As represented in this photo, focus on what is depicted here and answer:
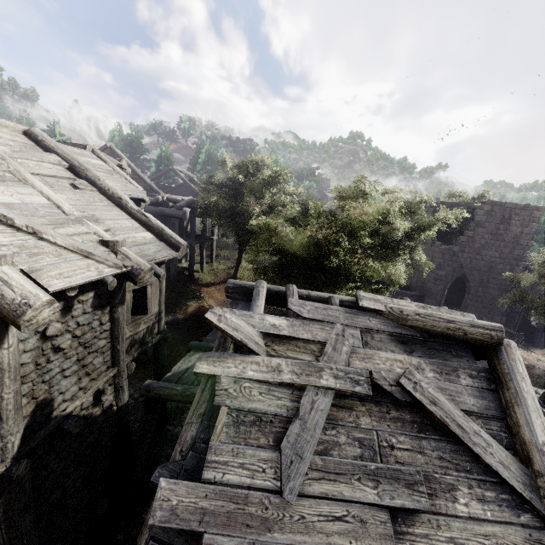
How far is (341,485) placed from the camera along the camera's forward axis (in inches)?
121

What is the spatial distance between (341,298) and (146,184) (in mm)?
20115

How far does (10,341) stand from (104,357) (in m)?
2.48

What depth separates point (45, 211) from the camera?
6.03 m

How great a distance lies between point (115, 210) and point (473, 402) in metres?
9.41

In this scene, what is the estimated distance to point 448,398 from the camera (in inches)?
158

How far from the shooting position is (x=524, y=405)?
12.8ft

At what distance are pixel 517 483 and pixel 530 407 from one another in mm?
1078

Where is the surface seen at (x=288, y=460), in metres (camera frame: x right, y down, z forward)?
(0.18, 2.19, 3.18)

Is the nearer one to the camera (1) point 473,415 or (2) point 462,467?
(2) point 462,467

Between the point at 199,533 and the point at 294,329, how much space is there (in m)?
2.77

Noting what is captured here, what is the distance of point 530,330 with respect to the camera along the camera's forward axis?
25.7m

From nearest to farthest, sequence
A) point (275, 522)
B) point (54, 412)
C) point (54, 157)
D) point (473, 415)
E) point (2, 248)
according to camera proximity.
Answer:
point (275, 522), point (473, 415), point (2, 248), point (54, 412), point (54, 157)

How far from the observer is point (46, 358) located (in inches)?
201

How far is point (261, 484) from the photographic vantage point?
9.95 ft

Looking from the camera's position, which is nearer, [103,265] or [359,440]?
[359,440]

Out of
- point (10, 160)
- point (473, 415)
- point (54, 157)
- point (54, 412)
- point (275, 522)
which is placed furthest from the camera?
point (54, 157)

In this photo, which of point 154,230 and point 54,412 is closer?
point 54,412

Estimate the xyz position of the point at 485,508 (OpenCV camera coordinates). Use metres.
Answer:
(2.50, 2.77, 3.19)

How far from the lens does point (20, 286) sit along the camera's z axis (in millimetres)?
3971

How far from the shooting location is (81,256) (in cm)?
552

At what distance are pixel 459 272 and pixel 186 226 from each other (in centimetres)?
2304

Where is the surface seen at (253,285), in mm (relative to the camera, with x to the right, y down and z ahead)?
(-404, 278, 5746)
